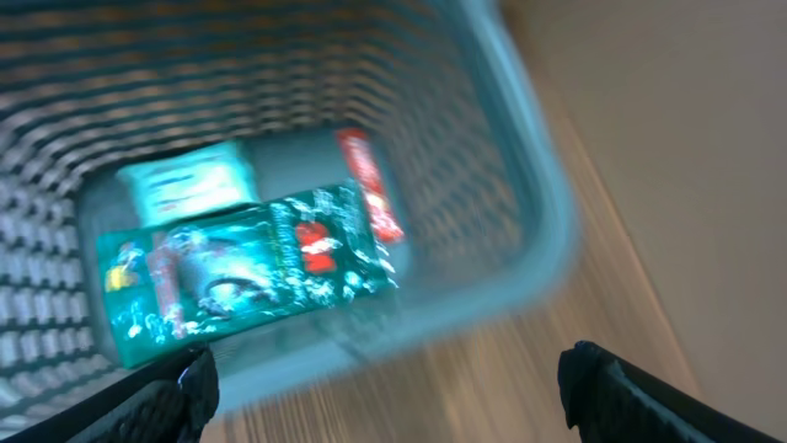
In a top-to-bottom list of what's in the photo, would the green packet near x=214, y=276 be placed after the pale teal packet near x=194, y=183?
yes
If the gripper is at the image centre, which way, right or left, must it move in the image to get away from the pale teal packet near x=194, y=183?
right
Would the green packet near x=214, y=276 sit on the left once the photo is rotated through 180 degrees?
no
